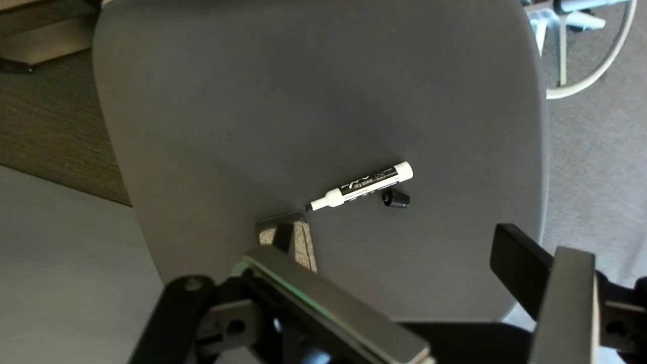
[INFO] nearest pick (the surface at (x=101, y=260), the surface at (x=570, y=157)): the surface at (x=101, y=260)
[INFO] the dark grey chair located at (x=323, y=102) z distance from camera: 355 mm
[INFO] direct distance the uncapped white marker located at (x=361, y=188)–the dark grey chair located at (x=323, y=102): 98 mm
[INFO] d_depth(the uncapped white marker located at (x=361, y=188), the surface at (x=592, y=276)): 281 mm
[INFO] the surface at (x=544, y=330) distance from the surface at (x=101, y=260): 849 mm
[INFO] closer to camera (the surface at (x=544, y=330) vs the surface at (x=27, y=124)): the surface at (x=544, y=330)
